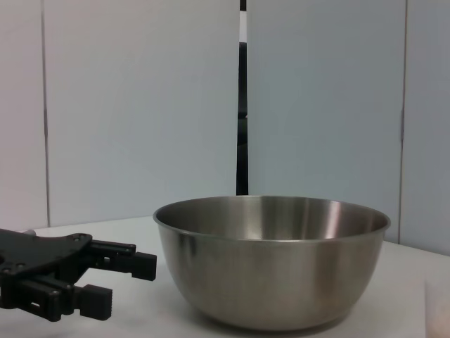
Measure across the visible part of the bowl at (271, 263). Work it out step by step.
True size: about 17.3 cm
Opposite edges: (166, 261), (374, 265)
Size in the image = sqrt((374 - 166)^2 + (265 - 261)^2) = 208 px
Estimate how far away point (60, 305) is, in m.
0.271
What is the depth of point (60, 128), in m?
0.777
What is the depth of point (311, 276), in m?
0.313
